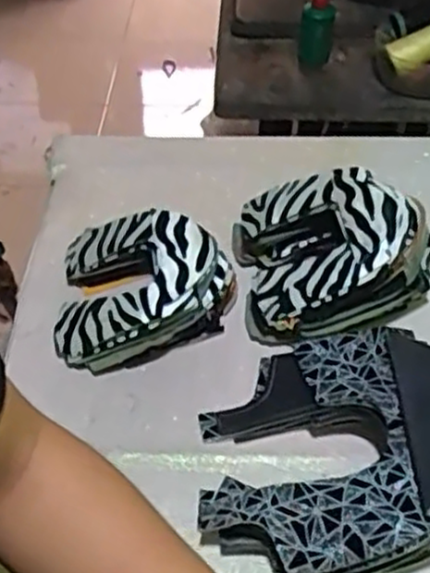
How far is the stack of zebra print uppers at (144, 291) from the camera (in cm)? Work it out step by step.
Edges: (66, 282), (236, 282)
Physical size: about 16.1 cm
Apparent size = 236 - 66 = 170 px
Focal length: about 730 px
Distance from the camera = focal length * physical size / apparent size = 730 * 16.1 / 170 = 69.1 cm
